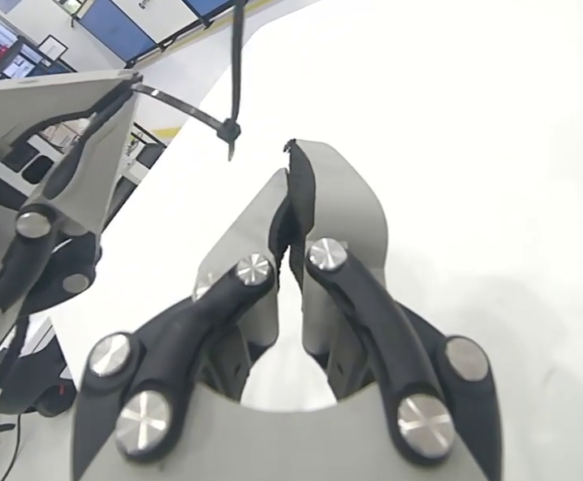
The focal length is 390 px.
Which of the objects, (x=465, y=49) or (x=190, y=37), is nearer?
(x=465, y=49)

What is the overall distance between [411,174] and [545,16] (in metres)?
0.15

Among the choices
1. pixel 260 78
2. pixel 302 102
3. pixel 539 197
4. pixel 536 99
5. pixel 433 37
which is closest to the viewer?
pixel 539 197

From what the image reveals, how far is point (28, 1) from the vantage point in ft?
12.64

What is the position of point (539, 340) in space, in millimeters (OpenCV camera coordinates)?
(107, 40, 165)

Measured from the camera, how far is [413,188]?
9.49 inches

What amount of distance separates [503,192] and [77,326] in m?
0.47

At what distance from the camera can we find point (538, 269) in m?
0.17

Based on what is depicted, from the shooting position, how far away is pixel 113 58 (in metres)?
4.55

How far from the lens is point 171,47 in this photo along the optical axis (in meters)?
3.86

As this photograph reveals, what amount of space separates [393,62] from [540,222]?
208mm

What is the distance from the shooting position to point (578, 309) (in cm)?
16.0

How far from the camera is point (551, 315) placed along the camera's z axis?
6.51 inches

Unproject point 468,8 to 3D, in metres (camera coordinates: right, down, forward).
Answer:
(0.156, -0.203, 0.285)

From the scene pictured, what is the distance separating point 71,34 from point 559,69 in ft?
18.07

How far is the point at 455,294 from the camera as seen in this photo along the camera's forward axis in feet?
0.64

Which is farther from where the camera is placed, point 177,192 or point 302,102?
point 177,192

